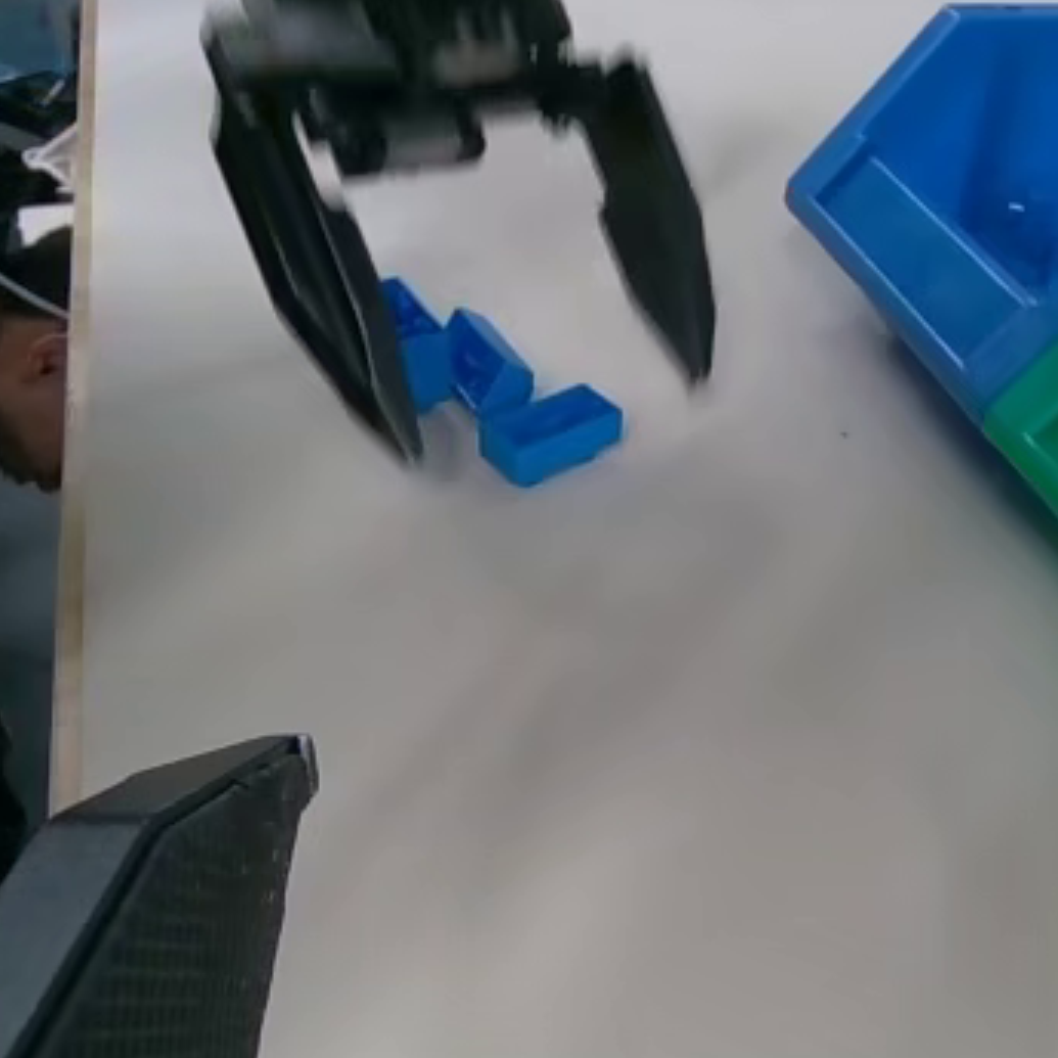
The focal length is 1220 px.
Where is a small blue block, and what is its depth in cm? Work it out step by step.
Position in the image: (544, 440)
Endpoints: (487, 458), (621, 413)
Span in the image = √((621 − 487)² + (458 − 413)²) = 141 px
Physical span ≈ 3.3 cm
Depth = focal length × physical span / span in the image = 1220 × 3.3 / 141 = 28.6 cm
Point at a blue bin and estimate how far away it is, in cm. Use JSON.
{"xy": [1035, 142], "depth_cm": 34.9}
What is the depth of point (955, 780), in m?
0.230
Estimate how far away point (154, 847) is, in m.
0.072
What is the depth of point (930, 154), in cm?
34.0
